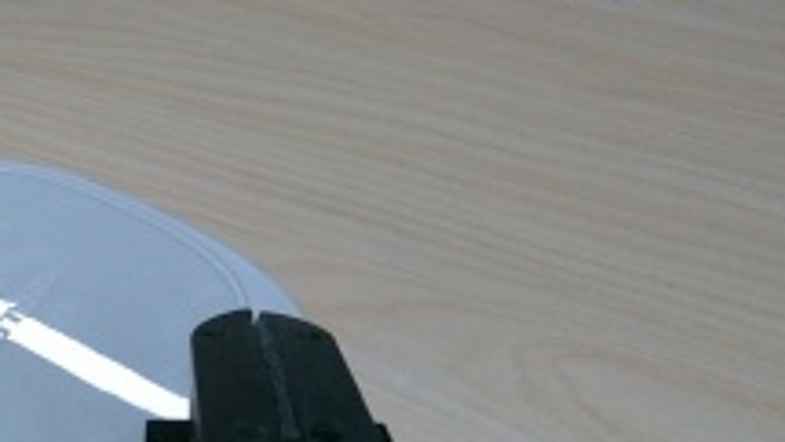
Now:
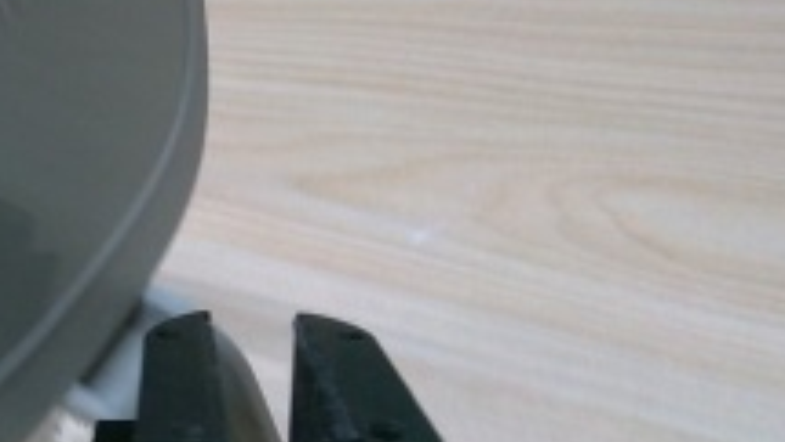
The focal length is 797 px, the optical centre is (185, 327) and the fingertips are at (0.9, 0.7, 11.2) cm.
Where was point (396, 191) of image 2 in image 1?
[381, 331]
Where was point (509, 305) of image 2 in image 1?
out of view
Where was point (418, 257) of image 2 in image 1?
[397, 400]
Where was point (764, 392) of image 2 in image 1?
out of view
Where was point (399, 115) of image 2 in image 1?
[387, 253]
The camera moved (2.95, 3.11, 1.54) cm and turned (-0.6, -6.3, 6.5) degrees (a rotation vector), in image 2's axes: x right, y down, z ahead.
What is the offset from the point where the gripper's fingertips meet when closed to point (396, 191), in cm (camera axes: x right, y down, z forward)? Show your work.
In image 1: (381, 331)
Lens distortion: small
With the camera's turn undone = (381, 331) rotated by (0.6, 6.3, -6.5) degrees = (475, 295)
Parallax in y = 295 - 191 = 104 px
Pixels from centre = 295 - 327 = -32 px
Depth = (focal length * move down - pixels from centre * move ahead) / parallax = (797 * 3.11 - (-32) * 1.54) / 104 = (2478.67 - (-49.28)) / 104 = 2527.95 / 104 = 24.3 cm
Right of the camera = (x - centre x) * depth / focal length = (396 - 185) * 24.3 / 797 = 6.4 cm
Down from the camera = (y - centre y) * depth / focal length = (191 - 327) * 24.3 / 797 = -4.1 cm
From the fingertips = (right, down, depth) - fingertips = (6.4, -4.1, 24.3) - (0.9, 0.7, 11.2) = (5.5, -4.8, 13.1) cm
Between the fingers? no
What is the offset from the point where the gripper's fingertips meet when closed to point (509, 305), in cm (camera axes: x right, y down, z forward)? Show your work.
In image 1: out of view, so can't triangulate
Depth ~ 21.0 cm
Right of the camera = (x - centre x) * depth / focal length = (509 - 185) * 21.0 / 797 = 8.5 cm
Down from the camera = (y - centre y) * depth / focal length = (305 - 327) * 21.0 / 797 = -0.6 cm
From the fingertips = (right, down, depth) - fingertips = (8.5, -0.6, 21.0) - (0.9, 0.7, 11.2) = (7.6, -1.3, 9.8) cm
Between the fingers? no
